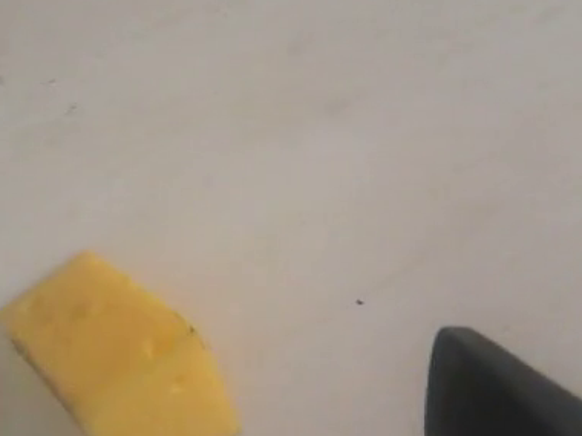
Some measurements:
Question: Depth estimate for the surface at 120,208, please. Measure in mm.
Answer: Approx. 239 mm.

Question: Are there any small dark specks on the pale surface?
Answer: Yes, there are a few.

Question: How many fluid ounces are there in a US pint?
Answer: There are 16 US fluid ounces in a US pint.

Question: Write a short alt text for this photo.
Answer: A yellow, sponge-like object lies on a pale surface near a dark gripper tip.

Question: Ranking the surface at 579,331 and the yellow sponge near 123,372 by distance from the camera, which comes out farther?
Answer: The surface at 579,331.

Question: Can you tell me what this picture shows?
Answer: It shows a blurry close view of a plain, light-coloured surface with a yellow piece at the lower left and a dark shape at the lower right.

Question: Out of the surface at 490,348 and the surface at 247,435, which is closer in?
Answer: The surface at 490,348.

